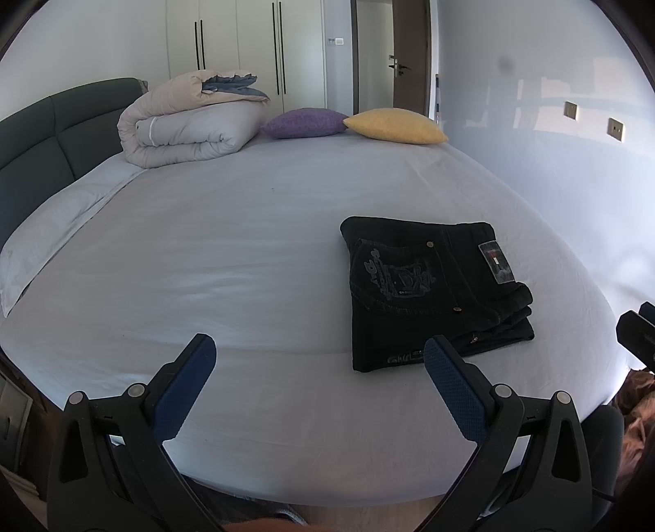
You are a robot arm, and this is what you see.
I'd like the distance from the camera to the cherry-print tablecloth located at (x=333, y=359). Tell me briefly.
I don't see any cherry-print tablecloth in this image.

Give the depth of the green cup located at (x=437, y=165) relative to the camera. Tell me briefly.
I can't find the green cup in this picture.

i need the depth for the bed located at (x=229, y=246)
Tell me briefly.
The bed located at (x=229, y=246) is at a depth of 45.9 cm.

